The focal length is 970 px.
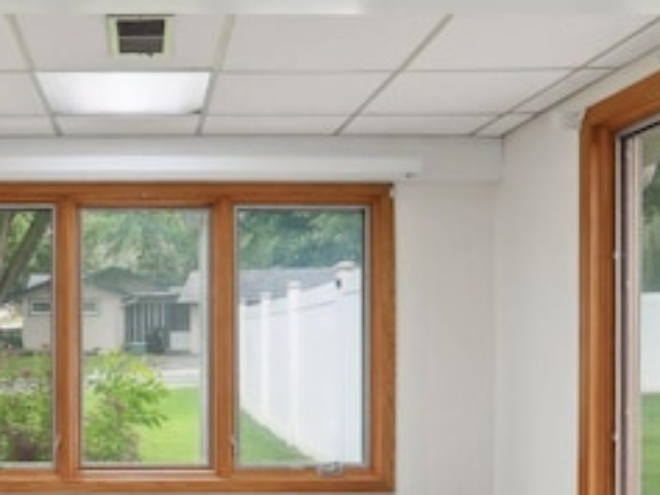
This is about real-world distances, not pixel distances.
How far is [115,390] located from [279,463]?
942mm

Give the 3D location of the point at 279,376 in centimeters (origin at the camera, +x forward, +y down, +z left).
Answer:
(512, 68, 27)

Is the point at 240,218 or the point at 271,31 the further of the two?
the point at 240,218

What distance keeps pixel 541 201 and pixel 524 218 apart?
0.66 ft

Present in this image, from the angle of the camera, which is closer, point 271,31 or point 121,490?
point 271,31

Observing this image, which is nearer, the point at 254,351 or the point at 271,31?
the point at 271,31

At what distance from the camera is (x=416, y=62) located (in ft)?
12.0

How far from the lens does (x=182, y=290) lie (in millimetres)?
5047

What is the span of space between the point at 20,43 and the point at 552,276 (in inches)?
102

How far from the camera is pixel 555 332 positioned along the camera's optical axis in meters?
4.57

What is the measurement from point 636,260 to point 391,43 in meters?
1.45

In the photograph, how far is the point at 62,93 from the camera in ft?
12.3

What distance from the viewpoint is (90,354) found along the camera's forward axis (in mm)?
4912

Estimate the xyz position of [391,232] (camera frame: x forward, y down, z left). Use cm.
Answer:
(520, -7, -29)

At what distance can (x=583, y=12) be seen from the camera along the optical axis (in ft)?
8.72

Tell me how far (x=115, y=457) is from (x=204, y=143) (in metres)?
1.68

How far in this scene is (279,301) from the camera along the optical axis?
5167 mm

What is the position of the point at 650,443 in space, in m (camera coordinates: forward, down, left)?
(4.03, 0.77, -1.20)

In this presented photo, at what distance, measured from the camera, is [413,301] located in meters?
5.20

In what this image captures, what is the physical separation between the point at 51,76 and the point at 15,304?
5.60ft

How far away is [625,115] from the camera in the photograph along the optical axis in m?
4.06
